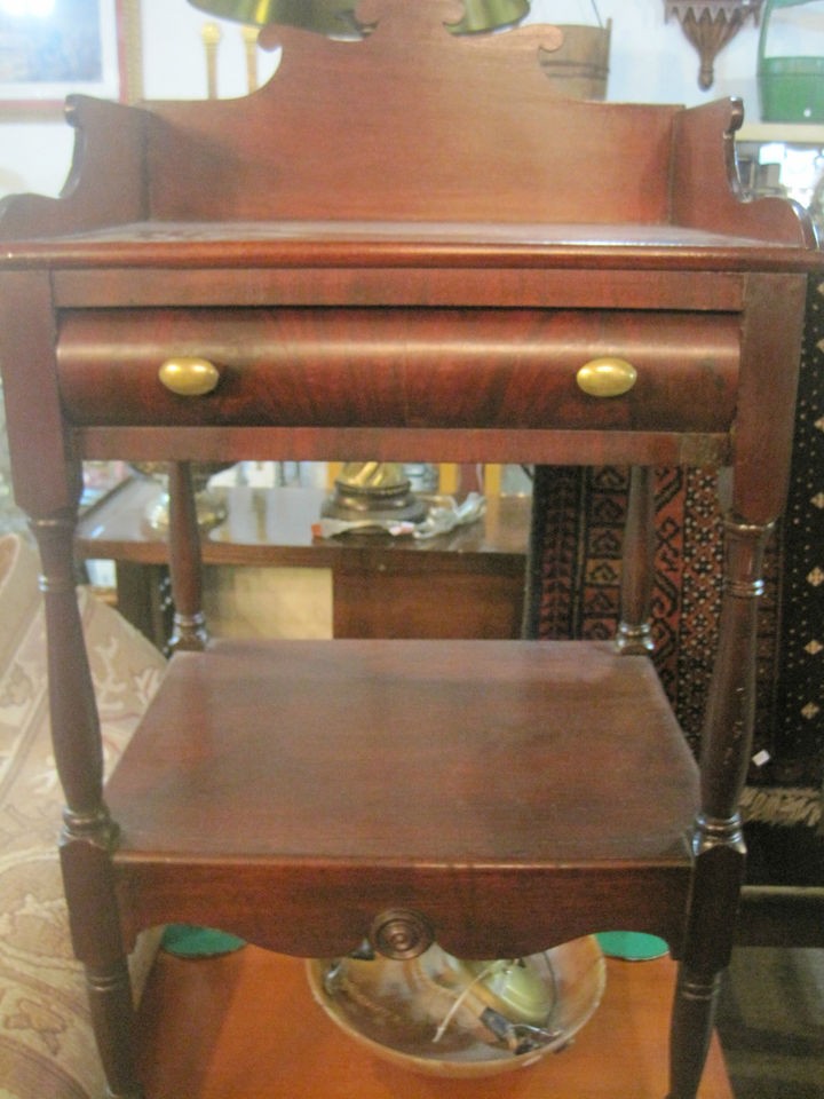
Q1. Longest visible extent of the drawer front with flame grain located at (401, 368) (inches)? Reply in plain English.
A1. The true length of the drawer front with flame grain located at (401, 368), not its pixel size, is 19.7 in.

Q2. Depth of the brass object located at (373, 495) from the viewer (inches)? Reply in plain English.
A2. The distance between the lens and the brass object located at (373, 495) is 76.6 in.

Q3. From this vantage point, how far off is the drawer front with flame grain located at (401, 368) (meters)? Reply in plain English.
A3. In this image, the depth of the drawer front with flame grain located at (401, 368) is roughly 1.084 m.

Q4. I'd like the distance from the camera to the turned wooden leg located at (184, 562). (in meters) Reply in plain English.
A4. In camera coordinates, the turned wooden leg located at (184, 562) has a depth of 1.540 m.

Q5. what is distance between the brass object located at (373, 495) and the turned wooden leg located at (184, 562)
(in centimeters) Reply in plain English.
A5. The distance of the brass object located at (373, 495) from the turned wooden leg located at (184, 562) is about 45.6 cm.

